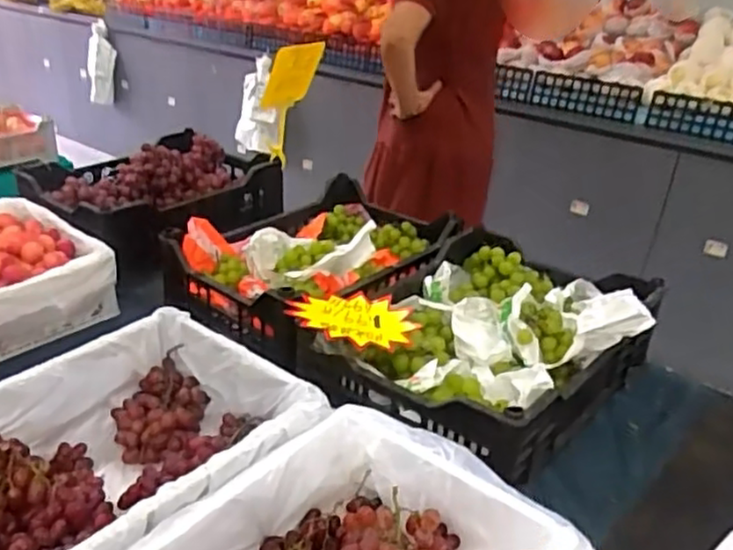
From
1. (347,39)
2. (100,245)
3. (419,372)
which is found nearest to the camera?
(419,372)

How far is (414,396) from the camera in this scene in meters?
0.88

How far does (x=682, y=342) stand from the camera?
200.2cm

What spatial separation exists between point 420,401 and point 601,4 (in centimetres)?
162.6

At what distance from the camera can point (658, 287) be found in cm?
108.0

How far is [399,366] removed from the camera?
0.97 meters

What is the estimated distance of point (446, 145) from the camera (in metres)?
1.77

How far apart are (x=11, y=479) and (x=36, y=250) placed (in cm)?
59.0

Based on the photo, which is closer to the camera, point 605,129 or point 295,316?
point 295,316

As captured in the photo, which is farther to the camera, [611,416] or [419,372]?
[611,416]

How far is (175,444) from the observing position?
0.84 meters

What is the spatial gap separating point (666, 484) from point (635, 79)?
1.31 meters

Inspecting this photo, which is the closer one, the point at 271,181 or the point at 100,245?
the point at 100,245

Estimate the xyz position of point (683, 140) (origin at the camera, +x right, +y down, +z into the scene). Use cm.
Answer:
(78.5, -32.9, 187.9)

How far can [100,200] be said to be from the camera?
144.0 cm

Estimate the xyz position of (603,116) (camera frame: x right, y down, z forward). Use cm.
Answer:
(62.7, -41.8, 200.3)

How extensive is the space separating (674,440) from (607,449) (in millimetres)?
102

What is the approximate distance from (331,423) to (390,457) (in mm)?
77

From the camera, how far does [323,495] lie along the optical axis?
773 mm

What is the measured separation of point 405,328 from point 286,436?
0.960ft

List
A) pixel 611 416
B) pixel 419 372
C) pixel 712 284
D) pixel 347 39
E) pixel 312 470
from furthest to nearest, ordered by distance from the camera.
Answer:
pixel 347 39 > pixel 712 284 > pixel 611 416 > pixel 419 372 > pixel 312 470

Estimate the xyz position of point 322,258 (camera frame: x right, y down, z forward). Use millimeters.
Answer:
(-83, -22, 1169)

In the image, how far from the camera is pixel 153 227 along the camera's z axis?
1355 millimetres
